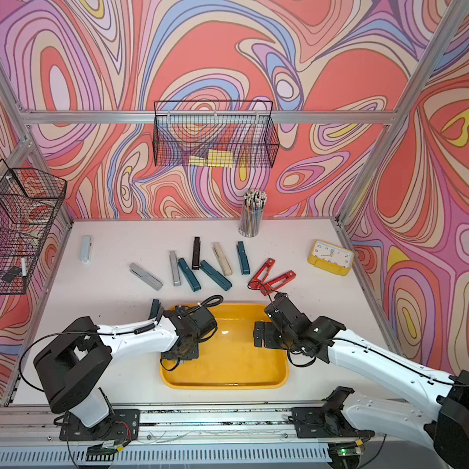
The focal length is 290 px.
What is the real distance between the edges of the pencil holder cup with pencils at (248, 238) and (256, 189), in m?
0.204
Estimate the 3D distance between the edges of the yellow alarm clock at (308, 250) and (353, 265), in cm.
16.6
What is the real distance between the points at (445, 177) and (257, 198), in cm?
51.6
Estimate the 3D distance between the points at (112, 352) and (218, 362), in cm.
46.7
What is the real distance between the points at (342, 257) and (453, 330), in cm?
39.3
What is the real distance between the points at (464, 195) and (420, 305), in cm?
33.3
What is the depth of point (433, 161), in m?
0.792
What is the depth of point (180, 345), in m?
0.621
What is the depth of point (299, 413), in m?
0.758
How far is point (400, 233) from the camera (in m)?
0.920
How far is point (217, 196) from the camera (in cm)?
118.8
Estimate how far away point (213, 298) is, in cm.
73.5
